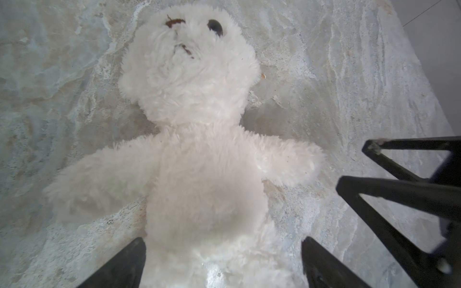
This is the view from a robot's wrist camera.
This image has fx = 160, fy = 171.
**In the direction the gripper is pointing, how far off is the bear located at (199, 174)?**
I'd say 1.7 in.

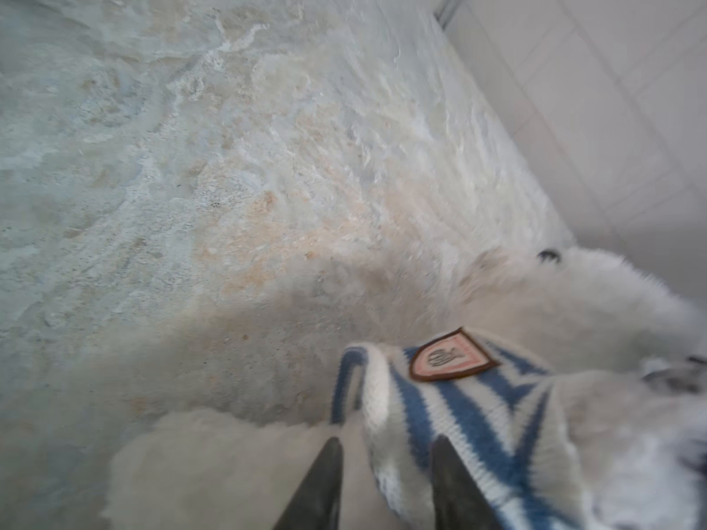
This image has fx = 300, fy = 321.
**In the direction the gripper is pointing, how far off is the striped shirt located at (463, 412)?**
I'd say 0.4 in.

